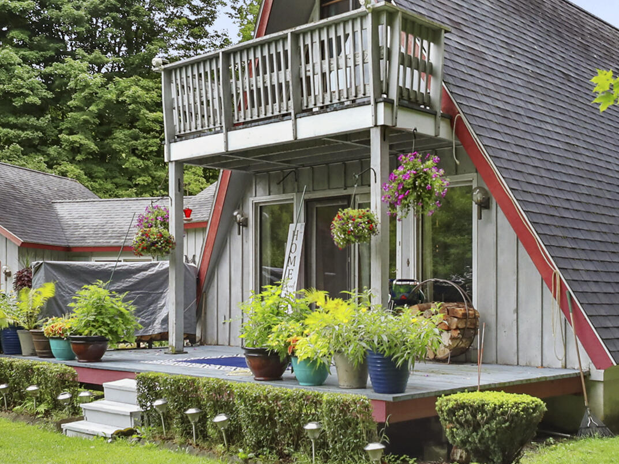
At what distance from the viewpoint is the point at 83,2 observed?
27845mm

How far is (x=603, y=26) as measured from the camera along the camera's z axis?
47.7ft

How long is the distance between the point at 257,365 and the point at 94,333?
2933 millimetres

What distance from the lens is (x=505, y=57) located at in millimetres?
10532

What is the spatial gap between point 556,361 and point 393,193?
2479mm

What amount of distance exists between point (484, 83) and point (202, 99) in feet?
11.5

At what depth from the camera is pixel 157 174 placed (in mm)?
28212

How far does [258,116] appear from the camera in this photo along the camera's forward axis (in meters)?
9.46

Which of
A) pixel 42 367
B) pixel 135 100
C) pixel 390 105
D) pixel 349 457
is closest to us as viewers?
pixel 349 457

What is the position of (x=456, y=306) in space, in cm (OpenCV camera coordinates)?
(169, 81, 908)

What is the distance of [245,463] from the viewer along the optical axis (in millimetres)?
7226

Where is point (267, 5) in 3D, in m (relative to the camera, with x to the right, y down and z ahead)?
(-0.55, -3.15, 10.98)

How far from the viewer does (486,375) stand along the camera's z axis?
26.3 feet

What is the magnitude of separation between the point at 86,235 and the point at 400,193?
1323cm

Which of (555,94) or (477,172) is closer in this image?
(477,172)

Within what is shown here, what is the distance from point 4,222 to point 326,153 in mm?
10208

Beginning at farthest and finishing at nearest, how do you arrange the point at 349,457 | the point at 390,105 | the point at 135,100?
the point at 135,100
the point at 390,105
the point at 349,457

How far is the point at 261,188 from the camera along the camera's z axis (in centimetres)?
1166

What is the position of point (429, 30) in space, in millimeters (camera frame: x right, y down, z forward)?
(1337, -2233, 8599)

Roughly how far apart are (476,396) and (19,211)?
15.2 metres

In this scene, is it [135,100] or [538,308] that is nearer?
[538,308]

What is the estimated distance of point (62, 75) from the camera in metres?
27.8
